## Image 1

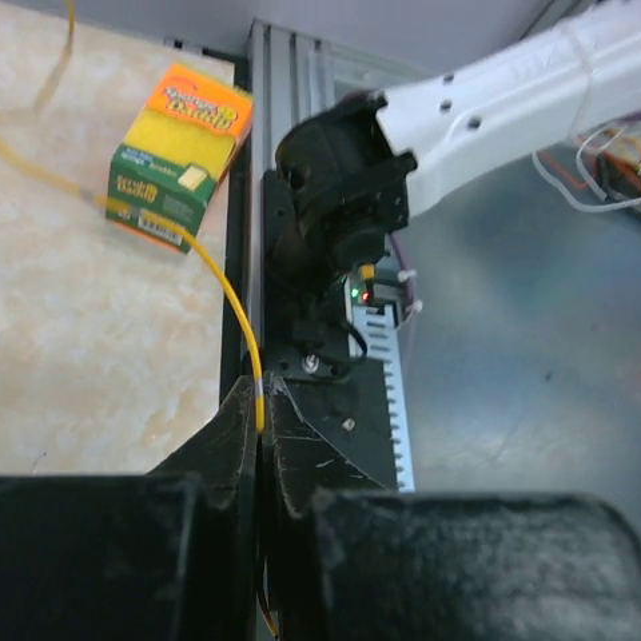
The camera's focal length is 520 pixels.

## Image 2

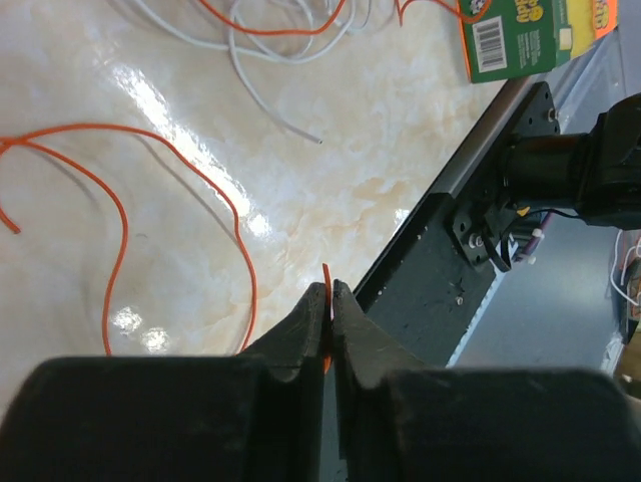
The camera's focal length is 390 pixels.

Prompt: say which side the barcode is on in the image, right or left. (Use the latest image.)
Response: right

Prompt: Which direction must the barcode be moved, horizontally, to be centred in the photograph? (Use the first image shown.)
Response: right

